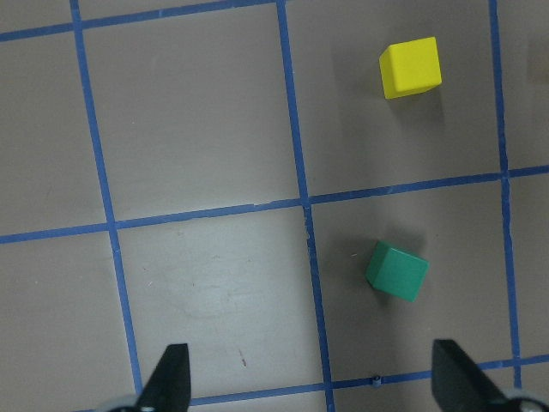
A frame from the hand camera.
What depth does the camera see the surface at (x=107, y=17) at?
Depth: 46.4 centimetres.
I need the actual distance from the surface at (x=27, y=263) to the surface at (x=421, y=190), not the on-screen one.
49.5 centimetres
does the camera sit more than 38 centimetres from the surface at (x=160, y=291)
Yep
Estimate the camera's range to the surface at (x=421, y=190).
48.2 centimetres from the camera.
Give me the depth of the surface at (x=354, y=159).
47.9 centimetres.
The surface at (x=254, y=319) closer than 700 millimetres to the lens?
Yep
